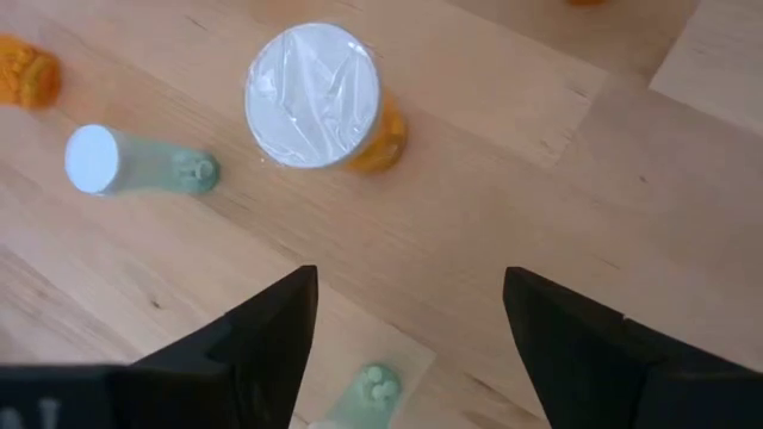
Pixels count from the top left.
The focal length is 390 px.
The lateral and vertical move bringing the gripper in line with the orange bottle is 0.03 m to the left and 0.05 m up.
